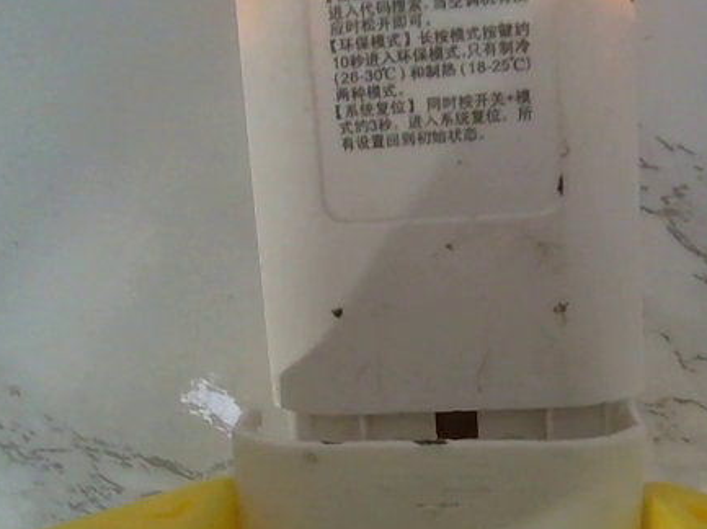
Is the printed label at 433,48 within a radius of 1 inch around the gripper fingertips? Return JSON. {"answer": false}
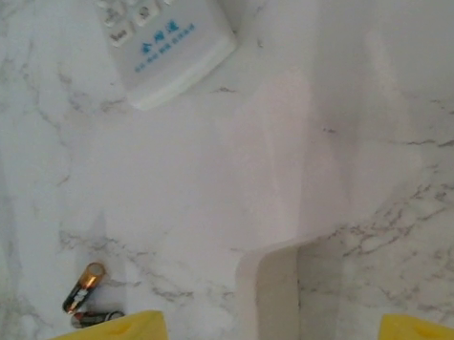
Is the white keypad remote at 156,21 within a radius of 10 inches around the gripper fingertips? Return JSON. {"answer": true}
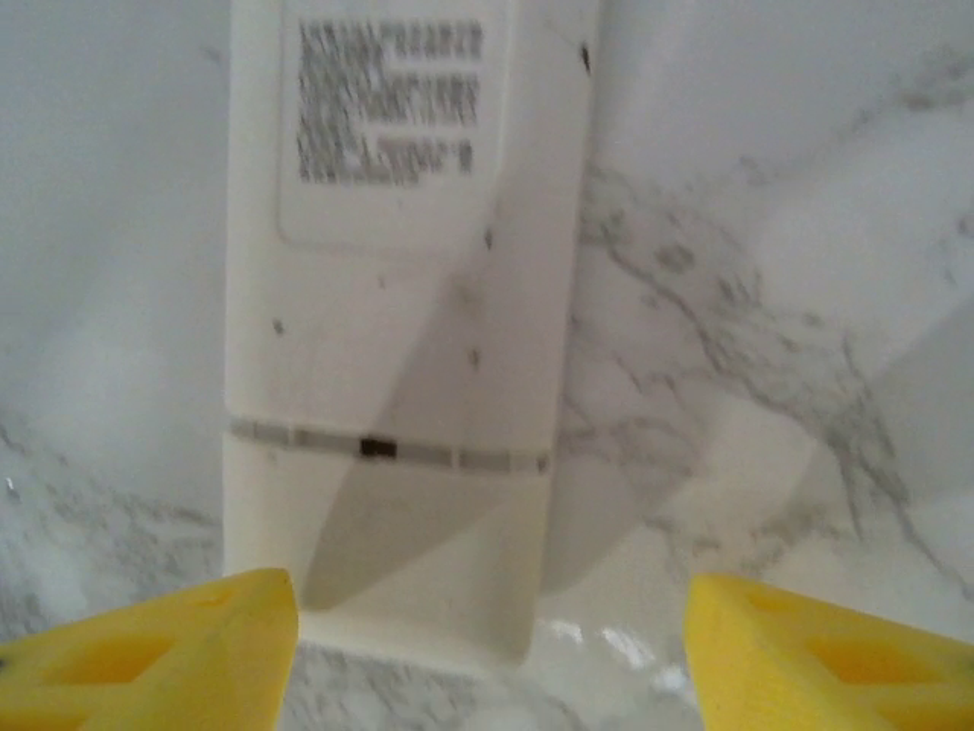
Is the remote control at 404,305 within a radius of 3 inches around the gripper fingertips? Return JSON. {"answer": true}
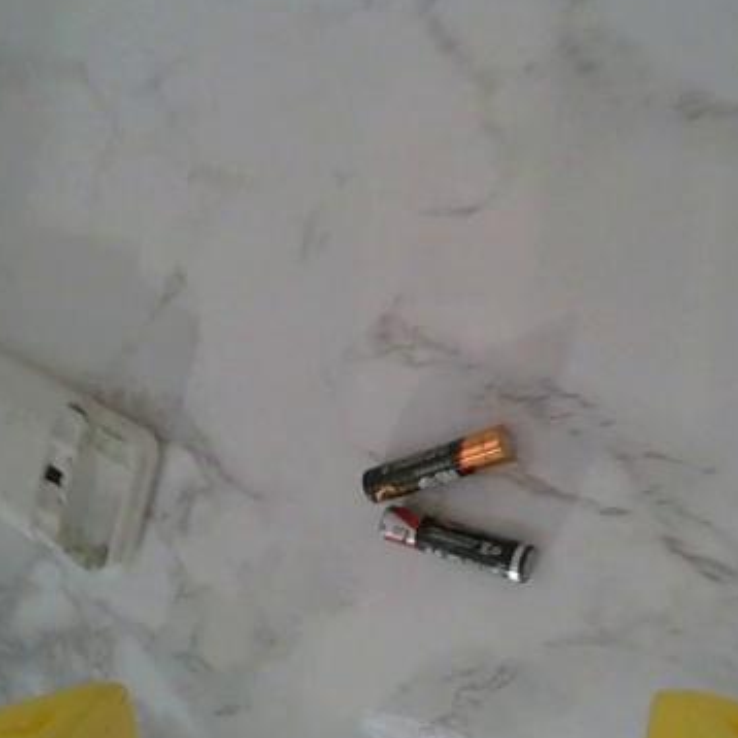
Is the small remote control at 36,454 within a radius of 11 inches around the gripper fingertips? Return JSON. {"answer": true}
